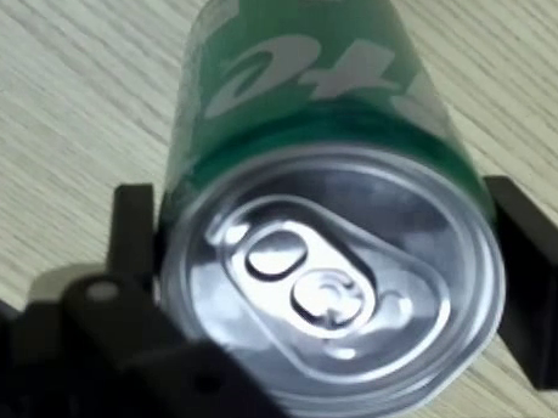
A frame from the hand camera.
Q: Now find how far the surface at (384, 263) is from the surface at (13, 141). I need it in cm. Reply in plain English.
A: Straight line: 18.6 cm.
Q: Is the surface at (367, 276) more distant from the camera than 7 cm?
A: Yep
Q: How far is the surface at (13, 141) from where the picture was taken in cm? Reply in plain English.
A: 29.3 cm, roughly.
Q: how far away is the surface at (384, 263) from the camera in this shot
I need it in cm. Reply in plain English.
A: That's 14.4 cm.
Q: What's the camera depth reading for the surface at (544, 243) in cm? Reply in plain English.
A: Roughly 14.6 cm.
Q: What's the camera-distance offset of the surface at (479, 373) beyond the surface at (63, 159) in cm? Reply in plain English.
A: My estimate is 5.3 cm.
Q: From the camera, how far is the surface at (424, 304) in cm? Reply in plain English.
A: About 14.7 cm.
Q: Distance of the surface at (367, 276) relative to the surface at (544, 243) in cm? Reply in plain English.
A: roughly 2.8 cm
